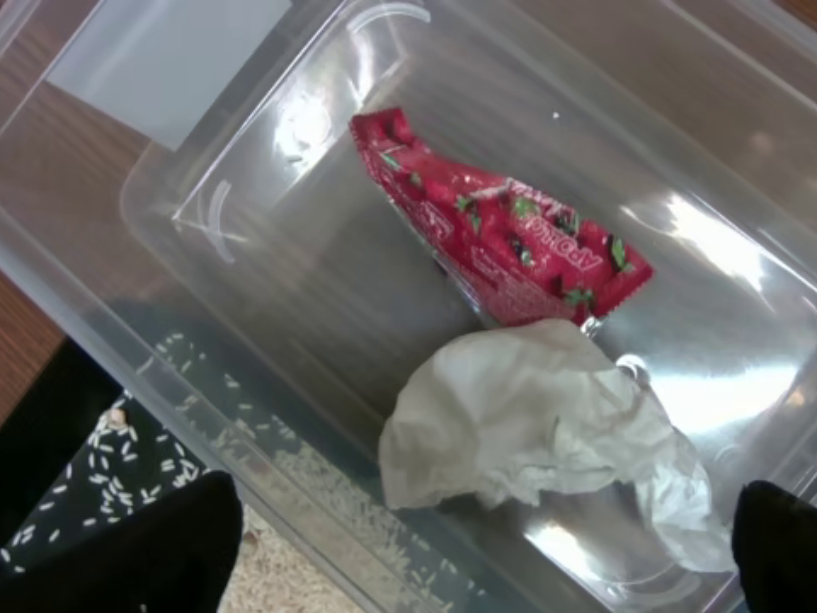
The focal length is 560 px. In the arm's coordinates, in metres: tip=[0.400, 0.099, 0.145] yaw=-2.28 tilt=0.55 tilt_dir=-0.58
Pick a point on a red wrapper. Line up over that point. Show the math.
Red wrapper: pixel (535, 261)
Going straight down, the gripper lands at: (507, 432)
Error right in the image ≈ 0.009 m
Error up in the image ≈ 0.063 m
Image right, in the arm's axes = (cos(yaw), sin(yaw)) = (cos(-2.28), sin(-2.28)) = (-0.651, -0.759)
Image up, in the arm's axes = (-sin(yaw), cos(yaw)) = (0.759, -0.651)
Move = error right × image right + error up × image up = 0.009 × (-0.651, -0.759) + 0.063 × (0.759, -0.651) = (0.042, -0.048) m
Goal = tip + move = (0.400, 0.099) + (0.042, -0.048) = (0.442, 0.051) m
Length of the move = √(0.042² + (-0.048)²) = 0.064 m
Lined up before the move (within 0.02 m)? 0.064 ≥ 0.02, so no
